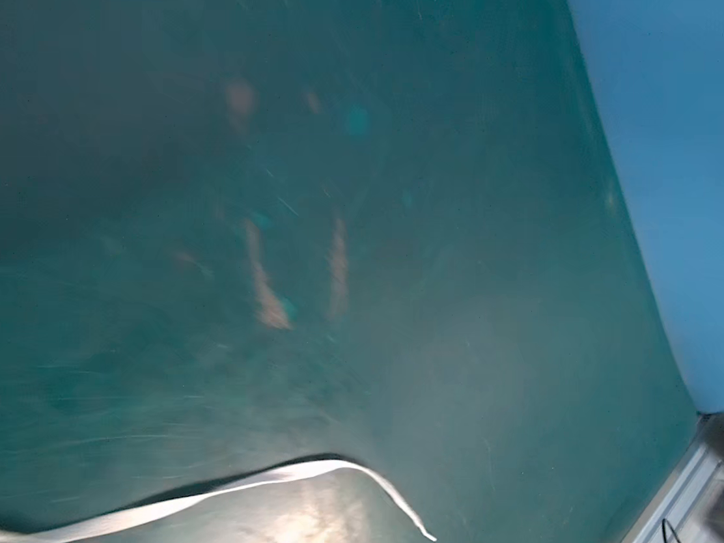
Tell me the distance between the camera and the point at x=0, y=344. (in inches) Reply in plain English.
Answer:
Roughly 7.5 inches.
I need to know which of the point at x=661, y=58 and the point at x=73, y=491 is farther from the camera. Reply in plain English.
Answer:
The point at x=661, y=58, by depth.
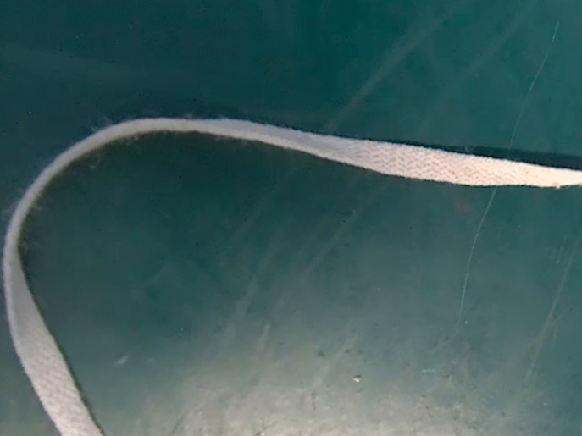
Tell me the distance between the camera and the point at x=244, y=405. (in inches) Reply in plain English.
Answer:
Roughly 6.2 inches.
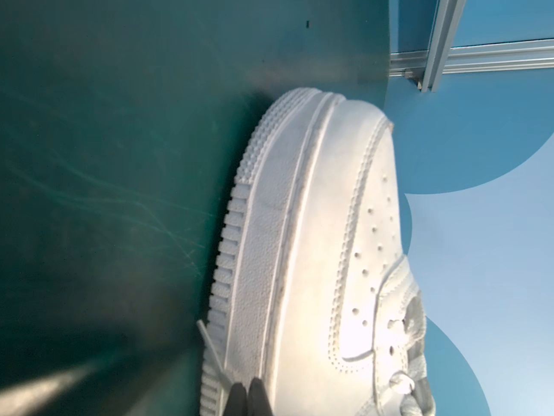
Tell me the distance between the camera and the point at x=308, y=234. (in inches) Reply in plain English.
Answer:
Roughly 3.9 inches.
